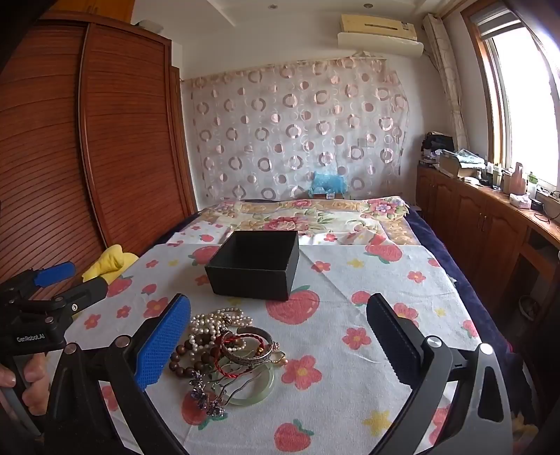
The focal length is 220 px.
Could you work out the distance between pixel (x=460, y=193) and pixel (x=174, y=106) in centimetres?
~214 cm
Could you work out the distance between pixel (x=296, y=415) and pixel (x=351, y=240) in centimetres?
~85 cm
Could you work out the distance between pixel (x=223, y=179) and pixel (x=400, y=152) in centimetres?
~191 cm
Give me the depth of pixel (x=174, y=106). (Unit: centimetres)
~118 cm
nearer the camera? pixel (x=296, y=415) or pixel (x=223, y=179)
pixel (x=296, y=415)
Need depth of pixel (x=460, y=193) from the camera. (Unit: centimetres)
~115 cm
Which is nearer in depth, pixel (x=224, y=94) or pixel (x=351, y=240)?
pixel (x=351, y=240)
